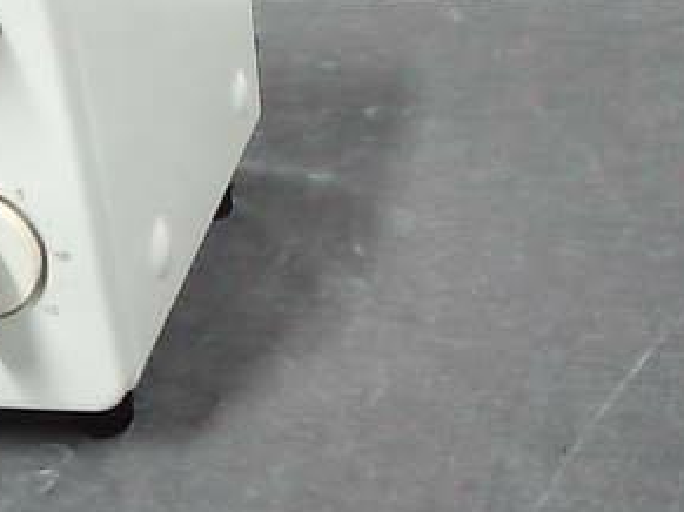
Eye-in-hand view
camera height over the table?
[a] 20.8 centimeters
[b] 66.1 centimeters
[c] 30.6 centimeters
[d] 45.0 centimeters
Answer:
[a]
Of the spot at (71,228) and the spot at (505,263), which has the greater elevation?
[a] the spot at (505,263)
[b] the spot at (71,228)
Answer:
[b]
